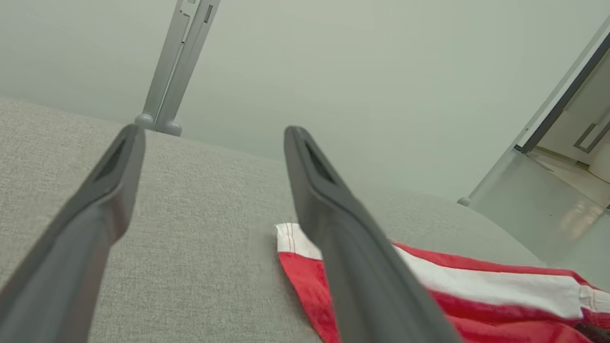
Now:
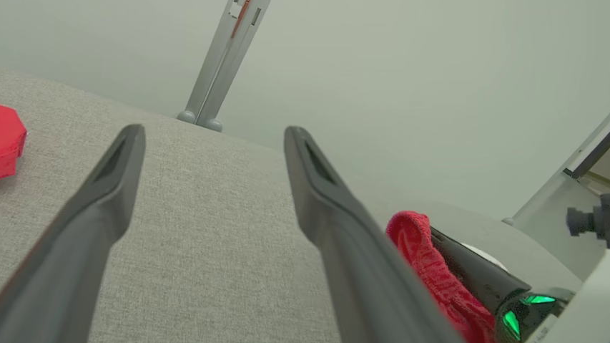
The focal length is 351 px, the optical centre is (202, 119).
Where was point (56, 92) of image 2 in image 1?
out of view
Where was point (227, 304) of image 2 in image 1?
[174, 327]
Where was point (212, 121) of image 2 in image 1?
[170, 123]
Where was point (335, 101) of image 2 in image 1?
[293, 95]
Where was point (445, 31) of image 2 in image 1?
[395, 21]
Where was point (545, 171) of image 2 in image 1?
[497, 151]
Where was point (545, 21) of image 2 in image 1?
[488, 7]
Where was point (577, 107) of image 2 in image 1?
[522, 87]
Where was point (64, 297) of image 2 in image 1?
on the gripper
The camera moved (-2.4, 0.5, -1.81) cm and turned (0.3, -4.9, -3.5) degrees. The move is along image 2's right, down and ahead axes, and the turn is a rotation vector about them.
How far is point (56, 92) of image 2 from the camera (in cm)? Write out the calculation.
In image 1: out of view, so can't triangulate
Depth ≈ 40.7 cm
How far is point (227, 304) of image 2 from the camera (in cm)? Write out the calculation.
In image 1: (174, 327)
Lens distortion: small
With the camera's turn undone = (174, 327) rotated by (-0.3, 4.9, 3.5) degrees = (191, 327)
Parallax in x = 191 − 227 = -36 px
Pixels from centre = 191 − 202 = -11 px
Depth = (focal length × move right − pixels from centre × move ahead) / parallax = (351 × (-2.4) − (-11) × (-1.81)) / (-36) = (-842.4 − 19.91) / (-36) = -862.31 / (-36) = 24.0 cm
